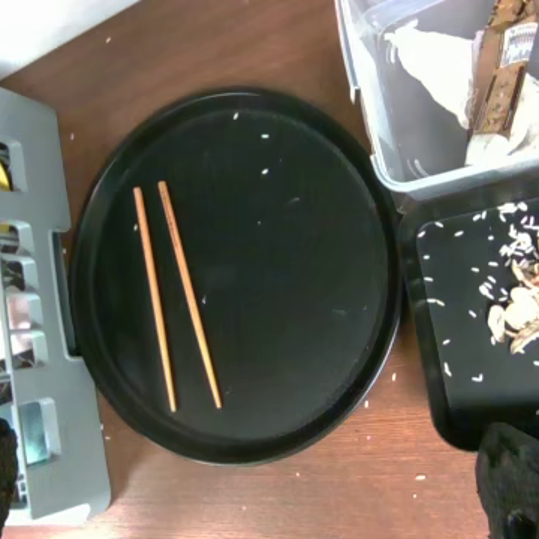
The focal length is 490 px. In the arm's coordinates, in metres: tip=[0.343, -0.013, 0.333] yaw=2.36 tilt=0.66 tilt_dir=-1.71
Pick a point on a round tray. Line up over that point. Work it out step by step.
Round tray: at (280, 201)
Spot straight below the gripper: (418, 345)
Error right in the image ≈ -0.122 m
Error up in the image ≈ 0.130 m
Image right, in the arm's axes = (cos(yaw), sin(yaw)) = (cos(2.36), sin(2.36)) = (-0.710, 0.704)
Image up, in the arm's axes = (-sin(yaw), cos(yaw)) = (-0.704, -0.710)
Move = error right × image right + error up × image up = -0.122 × (-0.710, 0.704) + 0.130 × (-0.704, -0.710) = (-0.005, -0.178) m
Goal = tip + move = (0.343, -0.013) + (-0.005, -0.178) = (0.338, -0.191) m
Distance to move = √((-0.005)² + (-0.178)²) = 0.178 m
Already lined up (within 0.02 m)? 0.178 ≥ 0.02, so no
